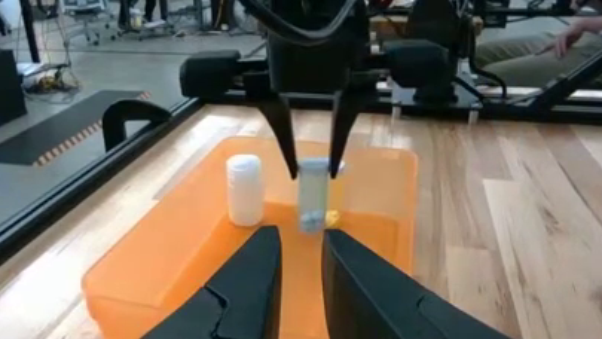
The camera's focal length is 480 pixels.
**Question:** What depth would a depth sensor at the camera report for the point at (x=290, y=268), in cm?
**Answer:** 39.3 centimeters

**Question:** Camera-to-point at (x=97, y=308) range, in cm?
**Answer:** 26.5 centimeters

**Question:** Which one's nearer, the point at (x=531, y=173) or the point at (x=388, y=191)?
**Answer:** the point at (x=388, y=191)

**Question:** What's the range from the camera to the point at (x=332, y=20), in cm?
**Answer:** 29.5 centimeters

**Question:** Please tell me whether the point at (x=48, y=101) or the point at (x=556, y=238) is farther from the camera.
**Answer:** the point at (x=48, y=101)

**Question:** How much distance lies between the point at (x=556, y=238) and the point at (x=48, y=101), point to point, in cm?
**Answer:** 390.3 centimeters

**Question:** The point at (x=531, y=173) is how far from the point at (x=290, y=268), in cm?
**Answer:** 31.9 centimeters

